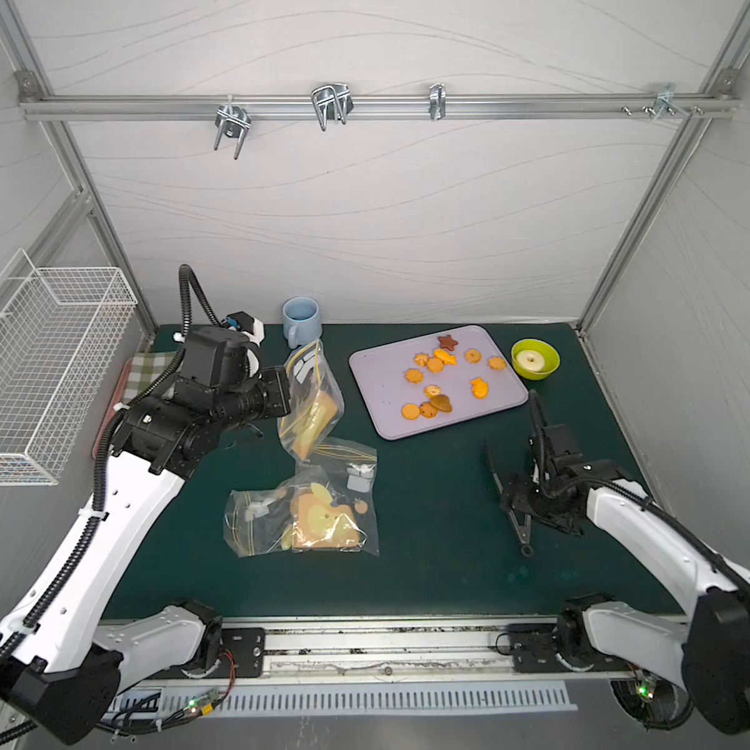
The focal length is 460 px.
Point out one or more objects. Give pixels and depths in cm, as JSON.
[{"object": "clear zip bag with duck", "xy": [307, 512], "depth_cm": 86.1}]
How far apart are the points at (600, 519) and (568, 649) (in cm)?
24.7
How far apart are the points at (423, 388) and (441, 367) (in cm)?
8.1
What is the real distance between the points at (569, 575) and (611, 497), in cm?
34.9
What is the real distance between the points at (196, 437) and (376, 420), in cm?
63.0
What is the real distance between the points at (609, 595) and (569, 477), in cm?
21.4
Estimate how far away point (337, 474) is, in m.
0.924
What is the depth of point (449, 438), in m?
0.996
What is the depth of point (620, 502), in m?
0.564
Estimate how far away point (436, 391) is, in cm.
109.8
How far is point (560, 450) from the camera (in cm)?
69.1
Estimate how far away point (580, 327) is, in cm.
126.3
